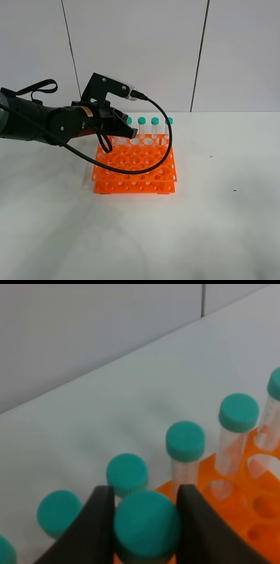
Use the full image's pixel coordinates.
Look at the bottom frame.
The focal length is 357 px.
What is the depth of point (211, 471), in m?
0.27
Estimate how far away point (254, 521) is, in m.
0.27
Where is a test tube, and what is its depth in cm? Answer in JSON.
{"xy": [146, 524], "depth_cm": 10.4}
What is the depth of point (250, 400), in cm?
21.5
